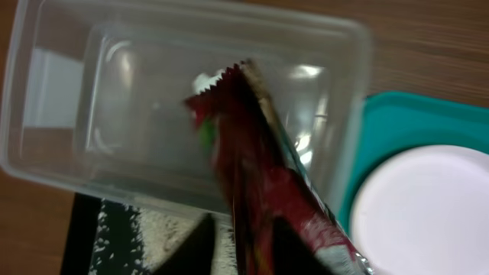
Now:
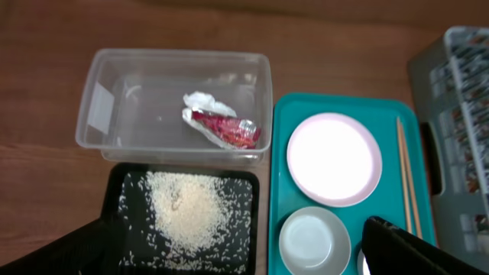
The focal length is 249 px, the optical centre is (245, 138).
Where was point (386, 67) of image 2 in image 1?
out of view
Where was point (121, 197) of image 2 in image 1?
[101, 217]
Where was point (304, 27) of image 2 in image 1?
out of view
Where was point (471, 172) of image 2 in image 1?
out of view
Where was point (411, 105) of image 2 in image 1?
out of view
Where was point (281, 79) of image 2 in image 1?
[383, 55]
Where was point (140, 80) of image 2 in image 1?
[131, 33]
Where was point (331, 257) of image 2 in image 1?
out of view
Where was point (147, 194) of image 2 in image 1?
[135, 221]
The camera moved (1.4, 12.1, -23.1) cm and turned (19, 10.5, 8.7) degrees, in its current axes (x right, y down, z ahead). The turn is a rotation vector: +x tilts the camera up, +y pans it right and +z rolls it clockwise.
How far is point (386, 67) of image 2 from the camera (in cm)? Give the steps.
In image 1: out of view, so can't triangulate
Estimated depth ≈ 57.9 cm
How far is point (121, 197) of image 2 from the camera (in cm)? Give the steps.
In image 1: (101, 217)
Lens distortion: small
Without the rotation = (101, 217) rotated by (-19, -10.5, -8.7) degrees = (15, 382)
Shift in y = 382 - 197 = 185 px
Pixels from centre = 382 - 138 = 244 px
Depth = (focal length * move down - pixels from centre * move ahead) / shift = (249 * 12.1 - 244 * (-23.1)) / 185 = (3012.9 - (-5636.4)) / 185 = 8649.3 / 185 = 46.8 cm
